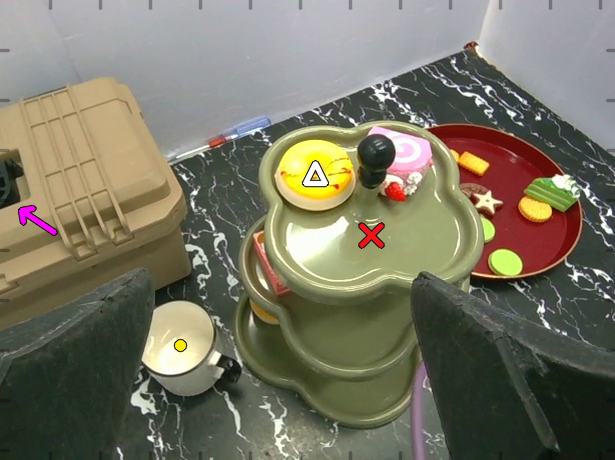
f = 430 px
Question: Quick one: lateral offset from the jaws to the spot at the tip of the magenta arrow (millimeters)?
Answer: left 253 mm

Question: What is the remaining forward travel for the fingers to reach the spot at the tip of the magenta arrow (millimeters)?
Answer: 192 mm

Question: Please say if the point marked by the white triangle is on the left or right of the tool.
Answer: right

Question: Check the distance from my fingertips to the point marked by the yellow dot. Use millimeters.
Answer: 350 mm

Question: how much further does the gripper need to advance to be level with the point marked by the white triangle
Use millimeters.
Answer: 187 mm

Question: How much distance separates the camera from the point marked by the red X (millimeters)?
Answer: 363 mm

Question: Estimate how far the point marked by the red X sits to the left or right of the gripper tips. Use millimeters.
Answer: right 73 mm

